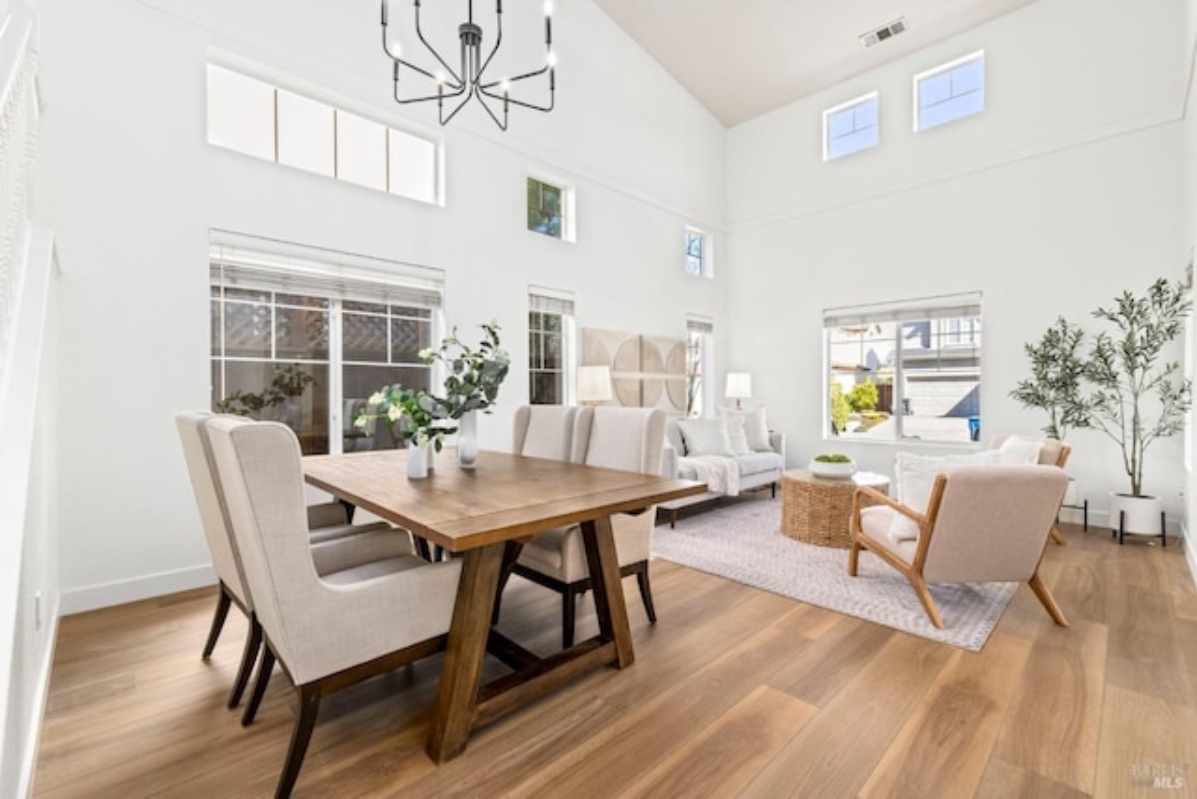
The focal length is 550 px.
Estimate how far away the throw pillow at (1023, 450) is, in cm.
299.0
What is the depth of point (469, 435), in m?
2.57
